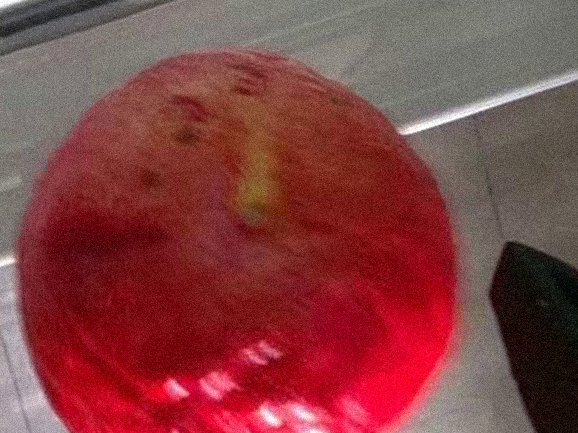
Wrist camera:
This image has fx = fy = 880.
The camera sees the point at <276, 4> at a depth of 26 cm.
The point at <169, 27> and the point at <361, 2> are 6 cm apart.
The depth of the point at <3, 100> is 26 cm.
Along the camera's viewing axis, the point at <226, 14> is 26 cm out.
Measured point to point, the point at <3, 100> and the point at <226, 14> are 7 cm apart.
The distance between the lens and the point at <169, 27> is 26 cm.
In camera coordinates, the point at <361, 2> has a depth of 27 cm.
